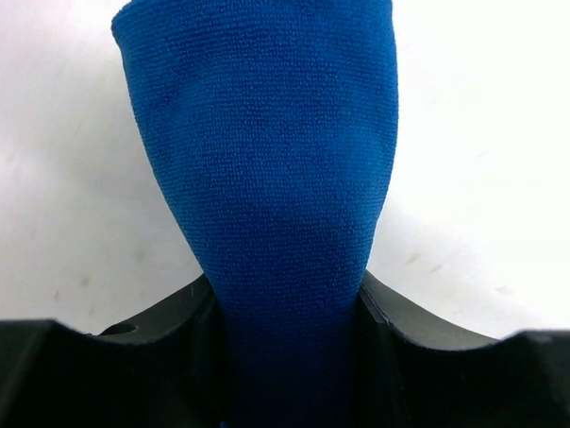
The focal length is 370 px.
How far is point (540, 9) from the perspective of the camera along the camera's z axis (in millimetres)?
188

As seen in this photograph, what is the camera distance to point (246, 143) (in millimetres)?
88

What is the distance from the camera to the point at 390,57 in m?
0.098

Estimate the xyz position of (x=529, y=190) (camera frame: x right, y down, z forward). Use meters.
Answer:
(0.140, -0.013, 0.207)

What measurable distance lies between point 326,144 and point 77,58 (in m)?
0.141

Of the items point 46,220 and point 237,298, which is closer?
point 237,298

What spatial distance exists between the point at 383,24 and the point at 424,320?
0.244ft

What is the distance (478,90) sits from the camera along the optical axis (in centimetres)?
19.3

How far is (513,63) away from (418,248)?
110mm

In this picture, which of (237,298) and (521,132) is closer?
(237,298)

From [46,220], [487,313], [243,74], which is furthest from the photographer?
[487,313]

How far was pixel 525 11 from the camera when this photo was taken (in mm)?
188

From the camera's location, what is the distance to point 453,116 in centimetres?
19.4

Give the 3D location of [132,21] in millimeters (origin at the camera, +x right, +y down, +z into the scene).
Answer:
(-37, -47, 90)

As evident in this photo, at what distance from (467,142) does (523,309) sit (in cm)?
11.0

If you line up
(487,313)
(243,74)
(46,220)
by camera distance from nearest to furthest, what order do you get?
(243,74) → (46,220) → (487,313)

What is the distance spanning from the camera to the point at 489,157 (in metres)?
0.200

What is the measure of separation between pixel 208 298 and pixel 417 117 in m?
0.149

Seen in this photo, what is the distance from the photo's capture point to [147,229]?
0.611 feet

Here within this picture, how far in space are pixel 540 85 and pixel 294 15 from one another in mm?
177

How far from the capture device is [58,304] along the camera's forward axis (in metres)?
0.188

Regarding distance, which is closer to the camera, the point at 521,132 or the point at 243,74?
the point at 243,74

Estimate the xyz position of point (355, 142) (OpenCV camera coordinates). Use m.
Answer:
(0.018, -0.018, 0.093)
